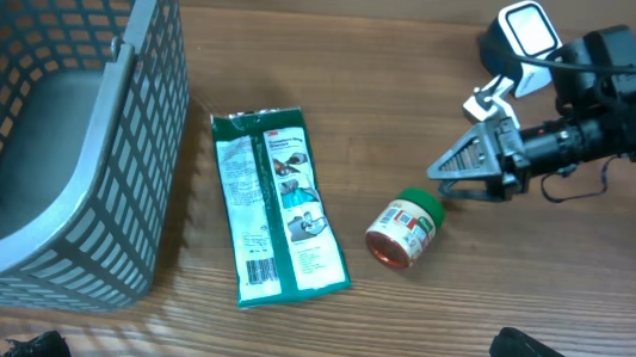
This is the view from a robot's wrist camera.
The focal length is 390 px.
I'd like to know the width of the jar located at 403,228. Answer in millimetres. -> 62
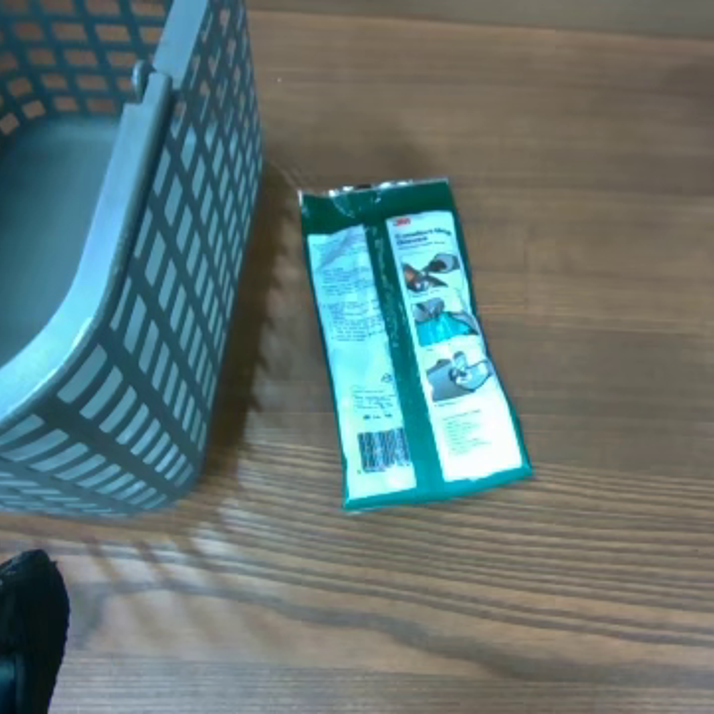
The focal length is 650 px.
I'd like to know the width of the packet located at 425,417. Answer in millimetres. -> 123
